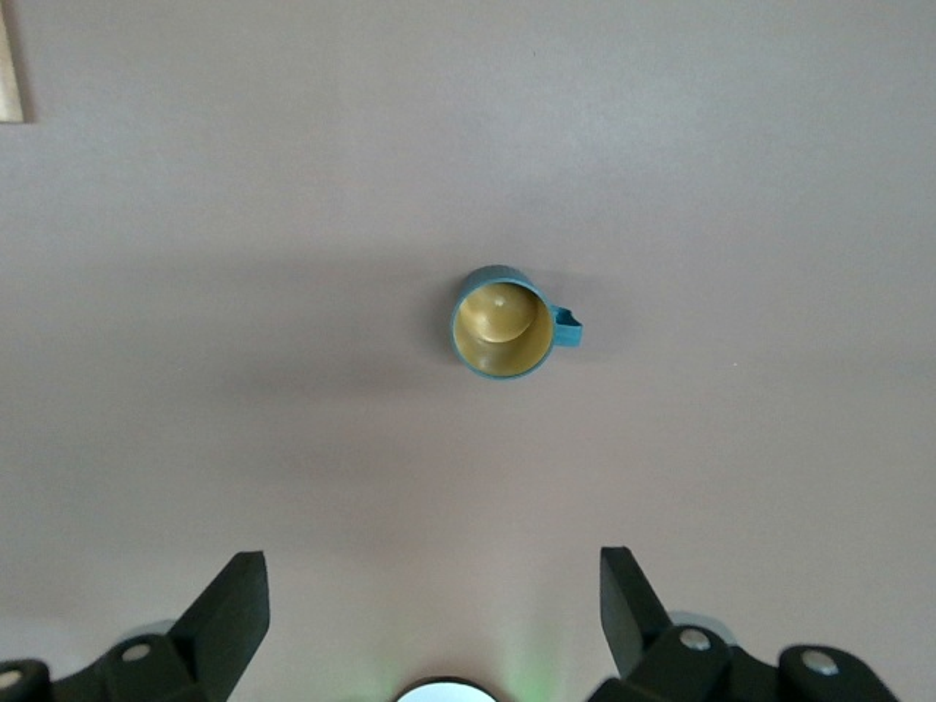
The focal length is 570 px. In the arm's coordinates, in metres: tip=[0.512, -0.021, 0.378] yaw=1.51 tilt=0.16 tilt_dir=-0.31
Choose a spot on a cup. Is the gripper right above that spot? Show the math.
Cup: at (508, 328)
Spot straight below the gripper: (472, 309)
Error right in the picture ≈ 0.033 m
Error up in the picture ≈ -0.018 m
Picture right, in the arm's axes = (cos(yaw), sin(yaw)) = (cos(1.51), sin(1.51)) = (0.061, 0.998)
Picture up, in the arm's axes = (-sin(yaw), cos(yaw)) = (-0.998, 0.061)
Move = error right · picture right + error up · picture up = 0.033 · (0.061, 0.998) + (-0.018) · (-0.998, 0.061) = (0.020, 0.032) m
Target = tip + move = (0.512, -0.021) + (0.020, 0.032) = (0.532, 0.011) m
Distance to move = √(0.020² + 0.032²) = 0.038 m
Lined up (within 0.02 m)? 0.038 ≥ 0.02, so no
